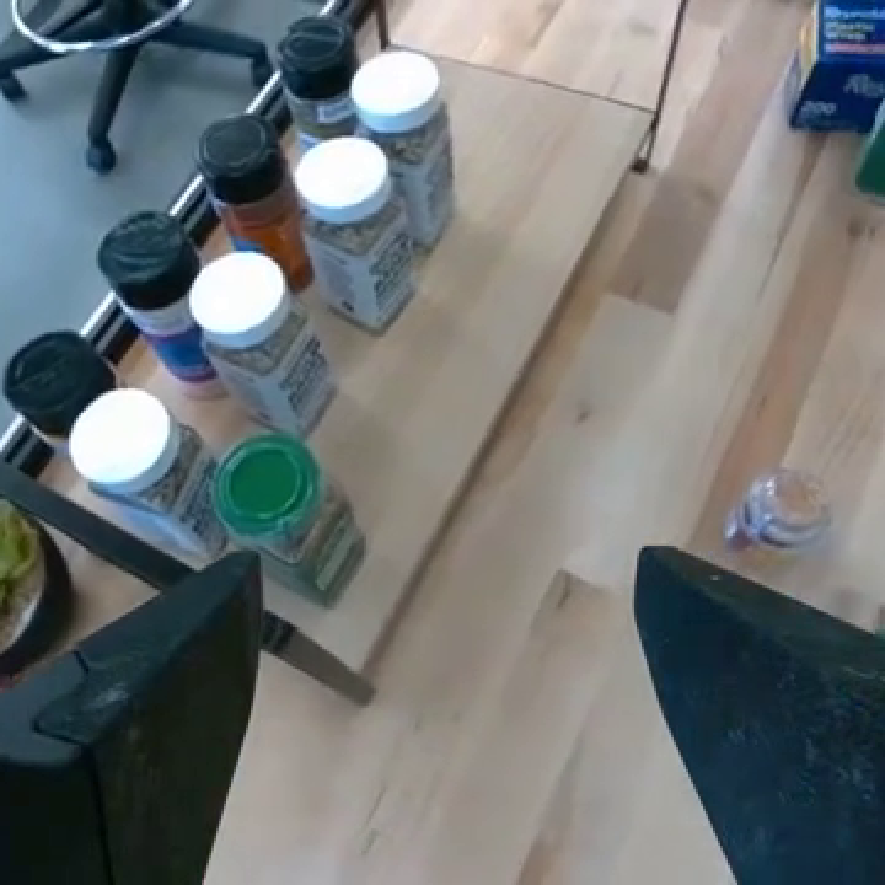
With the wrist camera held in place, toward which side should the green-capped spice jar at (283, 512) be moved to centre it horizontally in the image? right
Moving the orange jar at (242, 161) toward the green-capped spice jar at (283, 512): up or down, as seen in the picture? down
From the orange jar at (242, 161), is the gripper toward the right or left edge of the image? right
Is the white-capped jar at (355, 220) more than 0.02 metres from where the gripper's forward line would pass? yes
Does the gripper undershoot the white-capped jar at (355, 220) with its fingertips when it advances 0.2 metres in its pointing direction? yes
